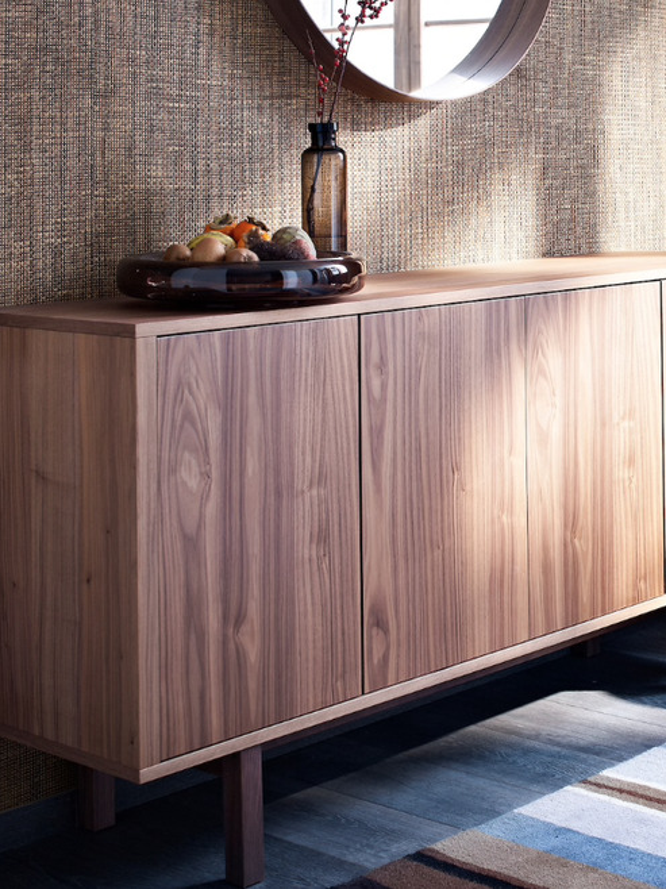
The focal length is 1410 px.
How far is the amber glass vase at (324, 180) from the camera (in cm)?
226.6
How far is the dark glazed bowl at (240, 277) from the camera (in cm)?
189.8
